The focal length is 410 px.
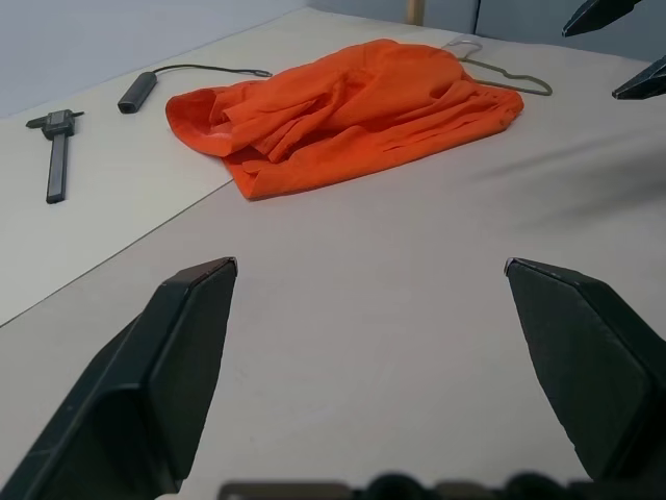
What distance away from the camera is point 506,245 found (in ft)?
1.04

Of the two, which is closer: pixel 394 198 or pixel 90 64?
pixel 394 198

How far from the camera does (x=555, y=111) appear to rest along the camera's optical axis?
1.595 feet

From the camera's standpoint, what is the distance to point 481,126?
1.479 feet

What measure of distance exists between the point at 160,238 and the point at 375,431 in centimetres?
24.1

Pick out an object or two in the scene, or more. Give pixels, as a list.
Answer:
- wire hanger (498,75)

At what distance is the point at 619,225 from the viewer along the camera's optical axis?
1.069ft

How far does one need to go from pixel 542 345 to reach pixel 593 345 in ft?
0.06

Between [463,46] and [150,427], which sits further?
[463,46]

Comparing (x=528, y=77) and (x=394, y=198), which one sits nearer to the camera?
(x=394, y=198)

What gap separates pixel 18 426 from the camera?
23.0 cm

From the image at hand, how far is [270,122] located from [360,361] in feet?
0.88

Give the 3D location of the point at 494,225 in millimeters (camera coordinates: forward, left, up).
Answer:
(335, -135, 21)

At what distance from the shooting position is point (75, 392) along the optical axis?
0.06 m

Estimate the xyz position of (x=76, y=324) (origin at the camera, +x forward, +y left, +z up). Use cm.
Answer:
(28.4, 17.7, -5.1)

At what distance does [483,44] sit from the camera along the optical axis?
68.2 cm

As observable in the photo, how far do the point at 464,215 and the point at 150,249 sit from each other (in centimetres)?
26.6

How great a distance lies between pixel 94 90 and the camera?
0.62 metres
